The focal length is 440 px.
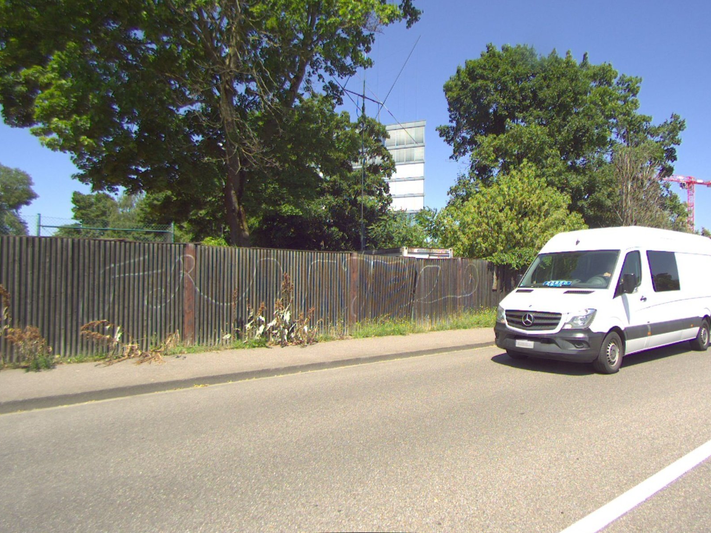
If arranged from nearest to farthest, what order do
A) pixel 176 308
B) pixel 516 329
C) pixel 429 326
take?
1. pixel 516 329
2. pixel 176 308
3. pixel 429 326

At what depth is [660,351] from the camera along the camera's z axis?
9.02m

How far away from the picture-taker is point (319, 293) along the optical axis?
10.7 m

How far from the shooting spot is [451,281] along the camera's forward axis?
1327 centimetres

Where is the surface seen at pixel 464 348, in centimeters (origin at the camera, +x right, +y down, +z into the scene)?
(237, 171, 941)

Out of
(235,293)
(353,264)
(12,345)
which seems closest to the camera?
(12,345)

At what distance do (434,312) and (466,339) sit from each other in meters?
2.78

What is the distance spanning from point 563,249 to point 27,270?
32.6 ft

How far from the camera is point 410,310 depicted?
1236 centimetres

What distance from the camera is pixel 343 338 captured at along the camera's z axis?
33.3 ft

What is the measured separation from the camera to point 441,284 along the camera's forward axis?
13.0m

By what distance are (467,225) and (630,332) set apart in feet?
45.7

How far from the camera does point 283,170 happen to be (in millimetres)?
17826

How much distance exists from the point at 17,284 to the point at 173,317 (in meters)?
2.47

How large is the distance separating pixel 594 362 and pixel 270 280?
6.77m

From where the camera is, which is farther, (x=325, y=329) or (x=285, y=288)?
(x=325, y=329)

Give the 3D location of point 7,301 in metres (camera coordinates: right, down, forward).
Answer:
(-5.68, 0.55, 7.32)

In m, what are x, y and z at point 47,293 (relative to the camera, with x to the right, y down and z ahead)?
(-5.22, 0.45, 7.59)

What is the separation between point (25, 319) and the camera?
24.4 ft

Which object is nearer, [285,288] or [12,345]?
[12,345]

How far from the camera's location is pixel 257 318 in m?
9.66

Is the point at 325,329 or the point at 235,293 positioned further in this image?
the point at 325,329

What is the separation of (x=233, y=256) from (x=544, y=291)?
6.34 metres
